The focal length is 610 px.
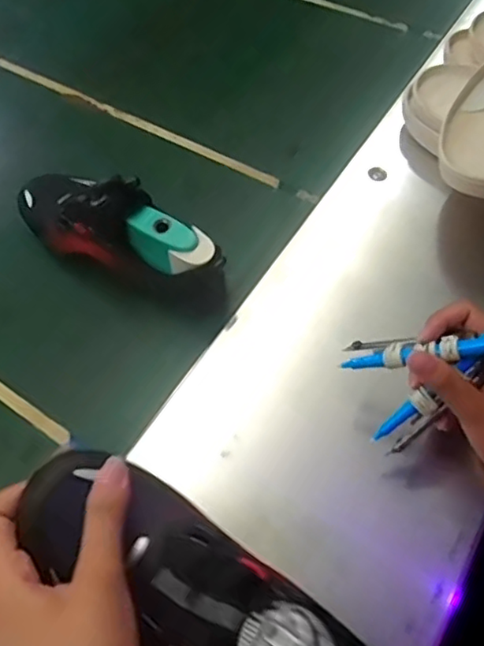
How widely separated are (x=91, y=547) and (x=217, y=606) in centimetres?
6.4

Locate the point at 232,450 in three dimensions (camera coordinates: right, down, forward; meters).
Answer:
(-0.006, 0.089, 0.459)

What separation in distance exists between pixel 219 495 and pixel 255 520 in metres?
0.029

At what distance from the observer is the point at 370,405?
519 millimetres

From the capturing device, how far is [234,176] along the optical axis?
2.061 ft

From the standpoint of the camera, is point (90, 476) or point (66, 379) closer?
point (90, 476)

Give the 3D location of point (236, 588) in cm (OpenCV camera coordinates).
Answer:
(-0.2, 12.4, 31.7)

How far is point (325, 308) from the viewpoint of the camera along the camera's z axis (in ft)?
1.686

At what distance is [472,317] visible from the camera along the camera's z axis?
404 mm

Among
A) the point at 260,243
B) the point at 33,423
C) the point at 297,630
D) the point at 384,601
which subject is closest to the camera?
the point at 297,630

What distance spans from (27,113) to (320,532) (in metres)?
0.575

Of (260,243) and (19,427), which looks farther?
(260,243)

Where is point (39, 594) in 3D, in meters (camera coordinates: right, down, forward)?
(-0.090, 0.118, 0.301)

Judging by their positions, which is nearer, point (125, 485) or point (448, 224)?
point (125, 485)

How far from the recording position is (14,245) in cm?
63.6

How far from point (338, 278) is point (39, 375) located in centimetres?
29.1

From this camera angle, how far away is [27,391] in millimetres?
587

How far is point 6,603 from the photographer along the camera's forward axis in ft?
0.986

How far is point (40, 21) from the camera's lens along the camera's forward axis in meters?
0.804

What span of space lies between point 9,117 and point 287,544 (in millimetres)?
579

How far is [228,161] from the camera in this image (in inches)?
25.19

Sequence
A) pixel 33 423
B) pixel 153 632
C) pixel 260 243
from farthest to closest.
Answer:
1. pixel 260 243
2. pixel 33 423
3. pixel 153 632

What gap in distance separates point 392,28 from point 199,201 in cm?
35.9
